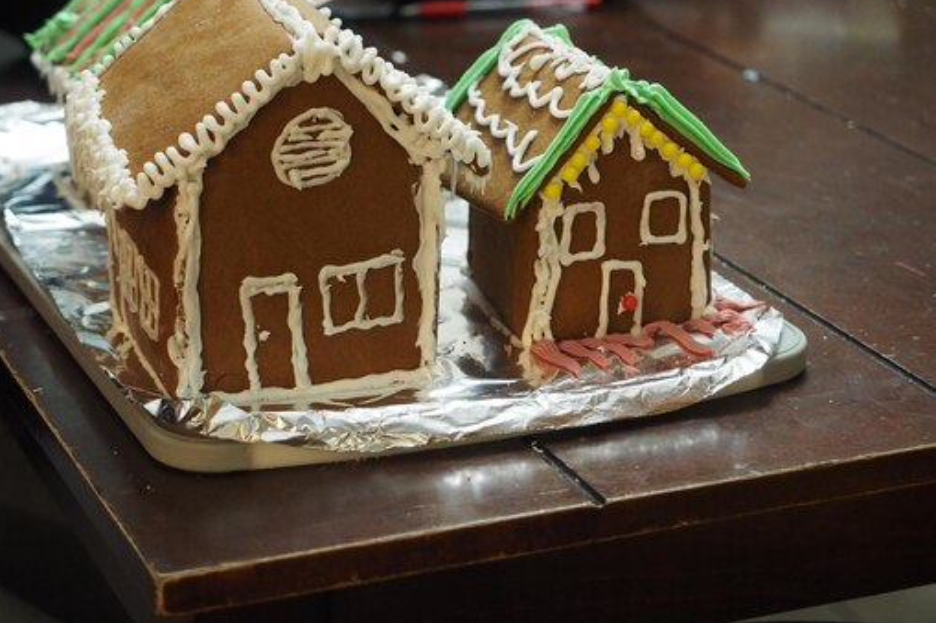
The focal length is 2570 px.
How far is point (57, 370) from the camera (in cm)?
126.6
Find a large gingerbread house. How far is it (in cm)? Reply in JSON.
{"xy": [265, 197], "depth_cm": 117.1}
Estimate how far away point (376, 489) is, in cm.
114.0
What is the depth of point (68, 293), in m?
1.319
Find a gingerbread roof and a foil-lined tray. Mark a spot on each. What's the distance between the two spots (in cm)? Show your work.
Gingerbread roof: at (232, 85), depth ≈ 116.6 cm
Foil-lined tray: at (313, 432), depth ≈ 116.5 cm
Offset across the image ≈ 16.2 cm
Depth offset = 116.6 - 116.5 = 0.1 cm
Distance = √(offset across the image² + depth offset²) = √(16.2² + 0.1²) = 16.2 cm
